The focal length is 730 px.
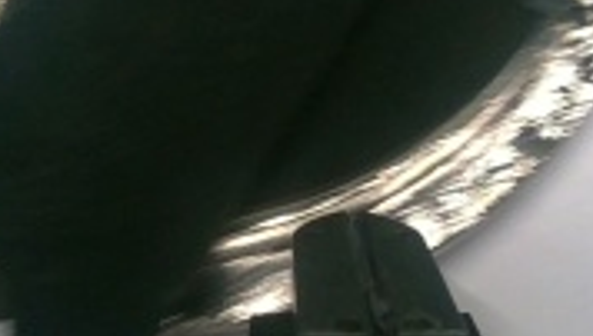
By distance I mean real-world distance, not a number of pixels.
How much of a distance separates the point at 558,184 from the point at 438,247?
0.084 feet

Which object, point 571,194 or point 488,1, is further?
point 488,1

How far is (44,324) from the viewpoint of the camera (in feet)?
0.310

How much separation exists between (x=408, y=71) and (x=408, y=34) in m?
0.011

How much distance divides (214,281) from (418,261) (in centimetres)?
3.0

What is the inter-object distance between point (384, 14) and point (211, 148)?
4.2cm

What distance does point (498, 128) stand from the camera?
0.424ft

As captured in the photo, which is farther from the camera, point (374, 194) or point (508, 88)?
point (508, 88)

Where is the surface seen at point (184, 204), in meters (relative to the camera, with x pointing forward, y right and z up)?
(0.114, -0.018, -0.006)

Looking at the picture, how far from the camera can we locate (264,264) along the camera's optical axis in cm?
10.4

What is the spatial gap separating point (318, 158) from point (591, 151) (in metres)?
0.050

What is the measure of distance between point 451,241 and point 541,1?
2.24 inches

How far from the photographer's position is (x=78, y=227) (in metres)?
0.109

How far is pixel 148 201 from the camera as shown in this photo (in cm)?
11.4

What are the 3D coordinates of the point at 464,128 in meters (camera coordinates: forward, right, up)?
(0.125, 0.029, 0.007)

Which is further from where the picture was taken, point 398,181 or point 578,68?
point 578,68

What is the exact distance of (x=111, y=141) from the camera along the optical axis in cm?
12.4

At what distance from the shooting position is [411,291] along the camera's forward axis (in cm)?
8.2

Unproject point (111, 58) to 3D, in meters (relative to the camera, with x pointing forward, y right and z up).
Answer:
(0.139, -0.035, 0.021)

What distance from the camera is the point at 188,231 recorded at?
110 mm

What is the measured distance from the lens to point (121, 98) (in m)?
0.132
